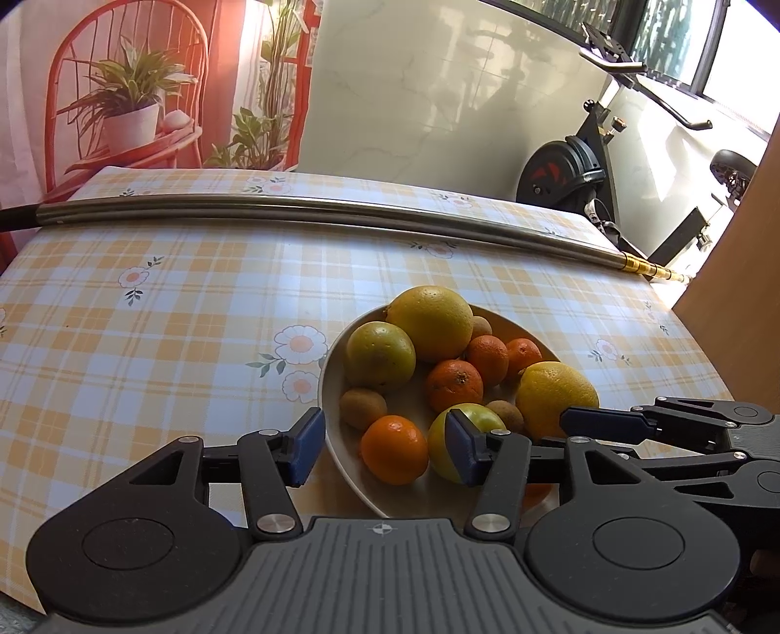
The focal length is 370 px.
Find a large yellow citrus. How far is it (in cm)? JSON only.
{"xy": [434, 315], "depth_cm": 24.2}
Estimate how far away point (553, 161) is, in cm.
120.0
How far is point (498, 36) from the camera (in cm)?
105.0
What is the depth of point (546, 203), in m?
1.238
